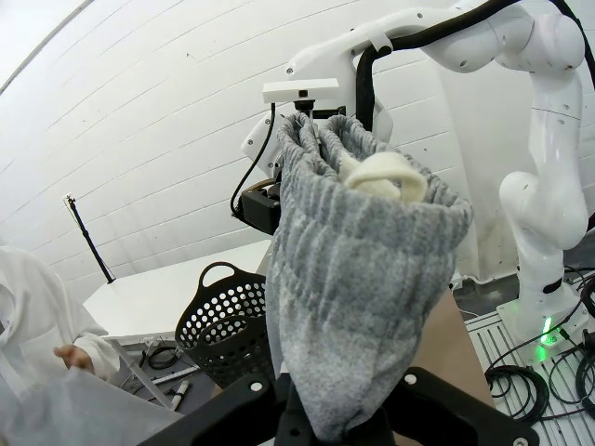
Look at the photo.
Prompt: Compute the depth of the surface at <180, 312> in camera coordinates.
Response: about 1.14m

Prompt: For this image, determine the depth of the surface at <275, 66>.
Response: about 1.56m

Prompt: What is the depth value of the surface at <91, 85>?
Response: about 1.65m

